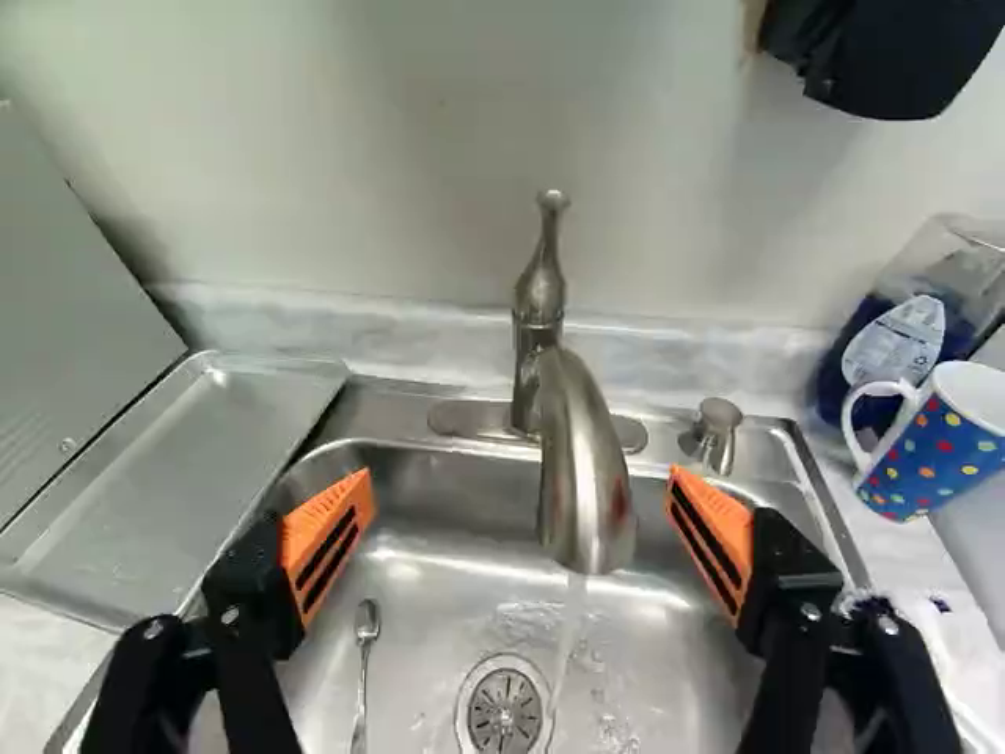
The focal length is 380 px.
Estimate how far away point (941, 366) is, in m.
0.303
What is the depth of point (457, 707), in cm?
43.8
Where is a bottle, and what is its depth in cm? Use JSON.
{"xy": [900, 338], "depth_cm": 32.5}
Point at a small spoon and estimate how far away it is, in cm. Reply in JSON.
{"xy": [366, 629], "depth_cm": 47.4}
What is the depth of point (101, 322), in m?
0.401
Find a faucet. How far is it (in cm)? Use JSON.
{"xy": [586, 470], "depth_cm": 18.0}
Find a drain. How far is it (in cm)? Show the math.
Position in the image: (506, 710)
Edge pixels: (457, 703), (550, 703)
Size in pixels = 550 - 457 = 93 px
Real size ≈ 10.9 cm
Depth = focal length * real size / size in pixels = 380 * 10.9 / 93 = 44.5 cm
